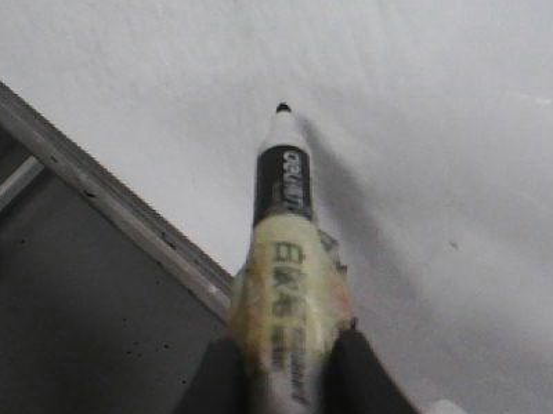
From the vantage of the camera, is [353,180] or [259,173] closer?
[259,173]

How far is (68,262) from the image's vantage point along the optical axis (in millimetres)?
1262

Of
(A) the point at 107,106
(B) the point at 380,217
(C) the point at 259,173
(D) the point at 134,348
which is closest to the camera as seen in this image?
(C) the point at 259,173

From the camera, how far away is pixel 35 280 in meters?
1.26

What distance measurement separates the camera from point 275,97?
0.22 metres

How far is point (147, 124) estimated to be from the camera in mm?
265

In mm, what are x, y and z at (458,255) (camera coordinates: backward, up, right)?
(-195, -14, 52)

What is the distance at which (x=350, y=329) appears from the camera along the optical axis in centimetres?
12.6

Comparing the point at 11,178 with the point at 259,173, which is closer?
the point at 259,173

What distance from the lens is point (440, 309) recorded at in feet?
0.68

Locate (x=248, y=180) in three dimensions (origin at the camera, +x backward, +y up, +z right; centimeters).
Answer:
(-24.0, 1.0, -1.0)

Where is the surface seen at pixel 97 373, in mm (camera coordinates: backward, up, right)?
(-1171, -286, -308)

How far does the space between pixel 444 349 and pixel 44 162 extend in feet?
0.65

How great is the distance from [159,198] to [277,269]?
0.499 feet

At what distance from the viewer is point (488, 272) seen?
0.19 metres

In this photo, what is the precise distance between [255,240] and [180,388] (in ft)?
3.42

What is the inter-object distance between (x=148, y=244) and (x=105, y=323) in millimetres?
972

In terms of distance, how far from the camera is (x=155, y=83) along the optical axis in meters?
0.25

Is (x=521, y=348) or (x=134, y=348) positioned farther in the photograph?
(x=134, y=348)

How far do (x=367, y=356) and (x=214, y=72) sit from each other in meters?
0.15

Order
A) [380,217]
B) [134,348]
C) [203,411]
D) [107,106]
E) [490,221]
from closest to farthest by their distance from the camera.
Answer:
[203,411], [490,221], [380,217], [107,106], [134,348]

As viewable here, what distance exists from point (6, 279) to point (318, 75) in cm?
120.1

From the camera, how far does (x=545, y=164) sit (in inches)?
6.69
